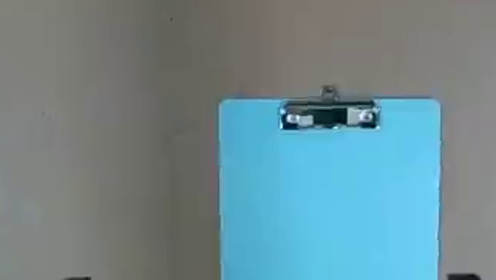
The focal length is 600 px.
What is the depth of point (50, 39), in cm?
58.7
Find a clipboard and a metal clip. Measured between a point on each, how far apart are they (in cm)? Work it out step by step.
Clipboard: at (329, 178), depth ~ 60.4 cm
Metal clip: at (329, 112), depth ~ 59.6 cm
Gap across the image ~ 6.8 cm
Depth gap = 60.4 - 59.6 = 0.8 cm
Straight-line distance = sqrt(gap across the image**2 + depth gap**2) = sqrt(6.8**2 + 0.8**2) = 6.8 cm
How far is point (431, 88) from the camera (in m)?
0.601
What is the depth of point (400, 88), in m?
0.600
